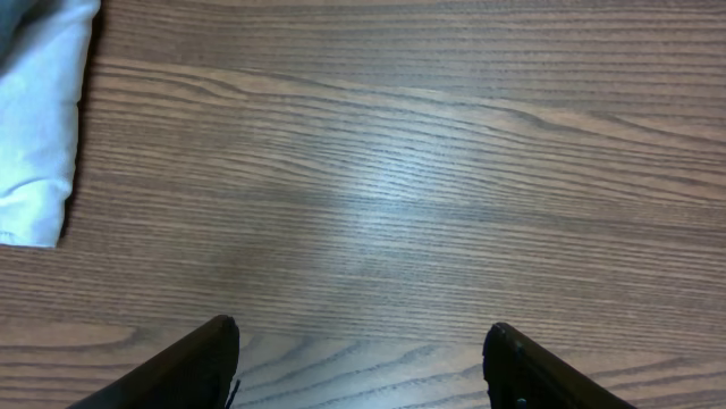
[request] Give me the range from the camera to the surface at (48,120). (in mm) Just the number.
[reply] 189
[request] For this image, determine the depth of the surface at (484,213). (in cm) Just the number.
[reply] 24.2
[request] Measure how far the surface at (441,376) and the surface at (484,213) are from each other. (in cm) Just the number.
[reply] 11.0
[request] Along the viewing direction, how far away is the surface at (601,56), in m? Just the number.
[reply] 0.253
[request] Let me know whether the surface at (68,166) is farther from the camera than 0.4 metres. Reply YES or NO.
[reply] NO
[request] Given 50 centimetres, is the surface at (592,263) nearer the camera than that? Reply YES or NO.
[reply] YES
